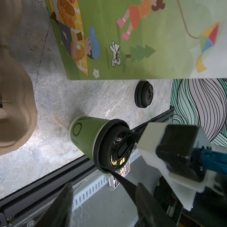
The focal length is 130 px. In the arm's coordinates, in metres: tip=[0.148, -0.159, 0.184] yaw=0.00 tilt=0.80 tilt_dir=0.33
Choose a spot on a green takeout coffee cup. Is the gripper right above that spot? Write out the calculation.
Green takeout coffee cup: pixel (89, 133)
Going straight down, the gripper lands at: (29, 129)
Offset right in the image ≈ 0.070 m
Offset up in the image ≈ -0.004 m
Image right, in the arm's axes = (cos(yaw), sin(yaw)) = (cos(0.00), sin(0.00)) = (1.000, 0.000)
Image up, in the arm's axes = (-sin(yaw), cos(yaw)) = (0.000, 1.000)
Move = offset right * image right + offset up * image up = 0.070 * (1.000, 0.000) + (-0.004) * (0.000, 1.000) = (0.070, -0.004) m
Goal = tip + move = (0.148, -0.159) + (0.070, -0.004) = (0.218, -0.163) m
Distance to move = sqrt(0.070^2 + (-0.004)^2) = 0.070 m
Lined up (within 0.02 m)? 0.070 >= 0.02, so no
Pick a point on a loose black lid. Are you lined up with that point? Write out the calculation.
Loose black lid: pixel (143, 94)
Going straight down, the gripper lands at: (29, 129)
Offset right in the image ≈ 0.337 m
Offset up in the image ≈ 0.042 m
Image right, in the arm's axes = (cos(yaw), sin(yaw)) = (cos(0.00), sin(0.00)) = (1.000, 0.000)
Image up, in the arm's axes = (-sin(yaw), cos(yaw)) = (0.000, 1.000)
Move = offset right * image right + offset up * image up = 0.337 * (1.000, 0.000) + 0.042 * (0.000, 1.000) = (0.337, 0.042) m
Goal = tip + move = (0.148, -0.159) + (0.337, 0.042) = (0.485, -0.117) m
Distance to move = sqrt(0.337^2 + 0.042^2) = 0.340 m
Lined up (within 0.02 m)? 0.340 >= 0.02, so no
